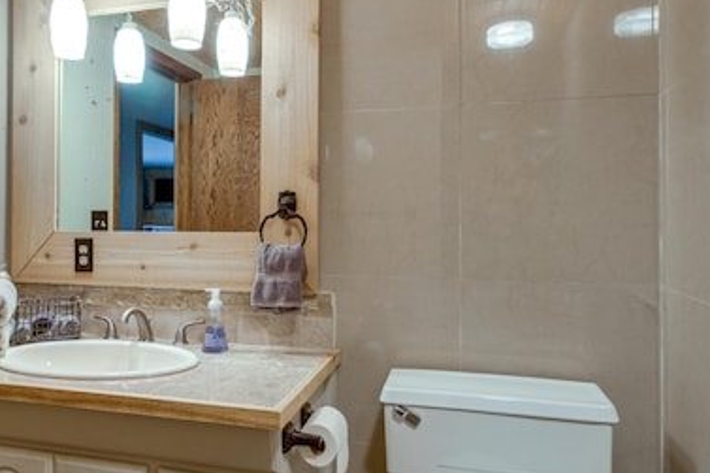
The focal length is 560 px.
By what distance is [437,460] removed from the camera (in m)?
1.32

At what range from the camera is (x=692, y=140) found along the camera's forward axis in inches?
49.0

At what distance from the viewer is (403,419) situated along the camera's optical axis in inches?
52.4

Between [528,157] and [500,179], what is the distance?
0.09 metres

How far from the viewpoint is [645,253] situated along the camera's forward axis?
56.8 inches

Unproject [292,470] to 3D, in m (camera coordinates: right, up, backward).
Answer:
(-0.14, -0.50, -1.23)

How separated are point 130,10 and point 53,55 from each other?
1.00 ft

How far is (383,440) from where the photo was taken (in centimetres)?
157

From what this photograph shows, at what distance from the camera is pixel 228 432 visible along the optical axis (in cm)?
113

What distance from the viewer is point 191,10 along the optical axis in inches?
56.7

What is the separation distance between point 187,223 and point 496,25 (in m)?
1.03

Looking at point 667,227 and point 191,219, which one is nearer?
point 667,227

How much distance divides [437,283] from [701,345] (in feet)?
1.87

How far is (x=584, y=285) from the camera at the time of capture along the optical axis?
4.81ft

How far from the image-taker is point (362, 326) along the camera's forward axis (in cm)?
157

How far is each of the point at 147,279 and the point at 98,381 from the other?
519 mm

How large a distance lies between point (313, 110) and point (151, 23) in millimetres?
636

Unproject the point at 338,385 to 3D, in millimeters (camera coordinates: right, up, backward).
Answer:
(-54, -409, -1586)

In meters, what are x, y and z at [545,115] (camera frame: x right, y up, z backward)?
(0.47, 0.31, -1.45)

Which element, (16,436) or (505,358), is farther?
(505,358)

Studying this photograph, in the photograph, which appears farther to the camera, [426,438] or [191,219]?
[191,219]
